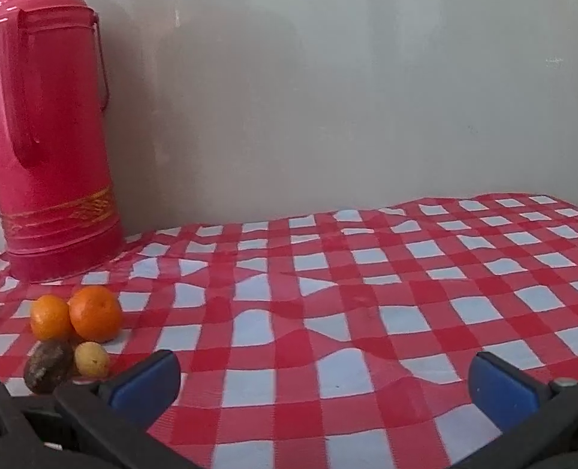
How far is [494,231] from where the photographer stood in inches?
16.20

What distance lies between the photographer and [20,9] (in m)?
0.30

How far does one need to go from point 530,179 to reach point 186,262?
17.49 inches

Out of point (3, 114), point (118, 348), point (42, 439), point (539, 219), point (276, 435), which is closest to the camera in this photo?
point (42, 439)

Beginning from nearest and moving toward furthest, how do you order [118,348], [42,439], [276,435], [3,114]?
[42,439] < [276,435] < [118,348] < [3,114]

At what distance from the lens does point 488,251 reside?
364 mm

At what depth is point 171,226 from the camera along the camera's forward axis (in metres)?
0.53

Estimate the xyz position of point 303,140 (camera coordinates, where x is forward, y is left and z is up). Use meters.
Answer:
(0.510, -0.015, 0.109)

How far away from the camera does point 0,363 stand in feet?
0.86

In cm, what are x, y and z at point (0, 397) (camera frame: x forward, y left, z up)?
(7.4, 6.1, -3.3)

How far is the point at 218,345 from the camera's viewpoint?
0.27m

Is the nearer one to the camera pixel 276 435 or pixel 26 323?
pixel 276 435

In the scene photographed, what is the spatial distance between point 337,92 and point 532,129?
0.26 m

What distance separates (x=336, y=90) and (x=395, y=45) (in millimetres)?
90

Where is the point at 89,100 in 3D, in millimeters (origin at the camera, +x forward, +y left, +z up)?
(399, 199, 133)

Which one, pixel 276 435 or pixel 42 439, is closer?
pixel 42 439

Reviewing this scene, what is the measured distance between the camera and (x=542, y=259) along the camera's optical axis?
0.34 meters

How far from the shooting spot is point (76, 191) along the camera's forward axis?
0.40 m

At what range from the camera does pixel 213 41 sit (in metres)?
0.47

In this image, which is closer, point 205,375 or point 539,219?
point 205,375

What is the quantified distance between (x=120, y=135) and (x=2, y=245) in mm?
241

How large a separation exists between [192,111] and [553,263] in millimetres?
407

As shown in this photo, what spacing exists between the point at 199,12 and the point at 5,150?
0.850 ft
